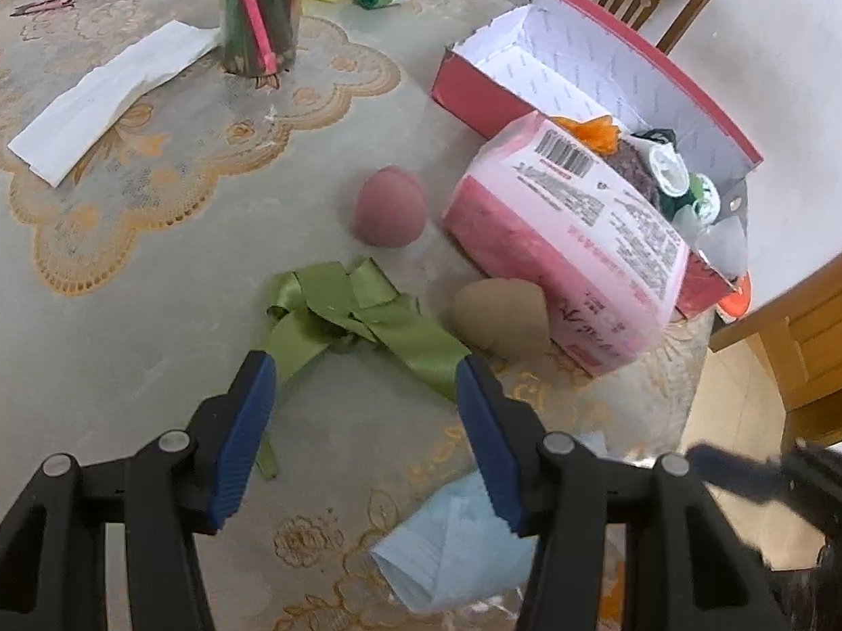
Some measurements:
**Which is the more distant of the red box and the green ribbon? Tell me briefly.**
the red box

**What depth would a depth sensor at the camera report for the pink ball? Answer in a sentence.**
I'd estimate 20.7 cm.

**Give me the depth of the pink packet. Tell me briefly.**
18.8 cm, roughly.

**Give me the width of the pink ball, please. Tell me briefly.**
3.8 cm wide.

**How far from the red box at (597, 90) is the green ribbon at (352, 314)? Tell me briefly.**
Roughly 34.2 cm in a straight line.

